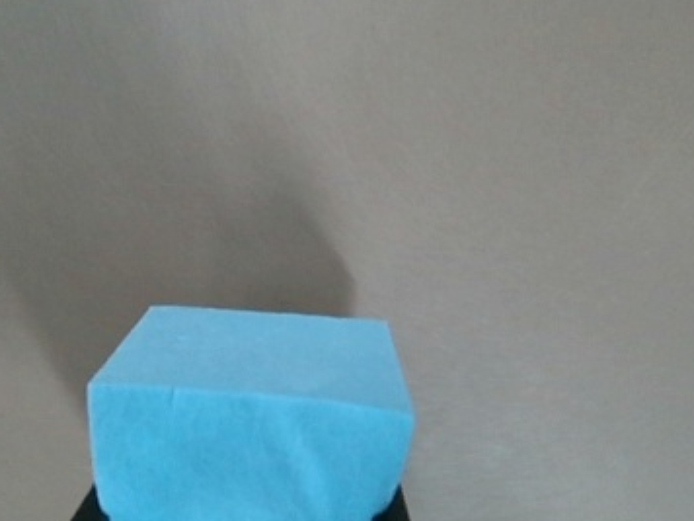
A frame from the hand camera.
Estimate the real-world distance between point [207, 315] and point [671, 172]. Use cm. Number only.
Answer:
13.5
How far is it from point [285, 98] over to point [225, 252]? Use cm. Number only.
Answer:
4.4
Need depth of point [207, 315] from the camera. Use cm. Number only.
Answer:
16.5
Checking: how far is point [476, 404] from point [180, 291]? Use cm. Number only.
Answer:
9.0
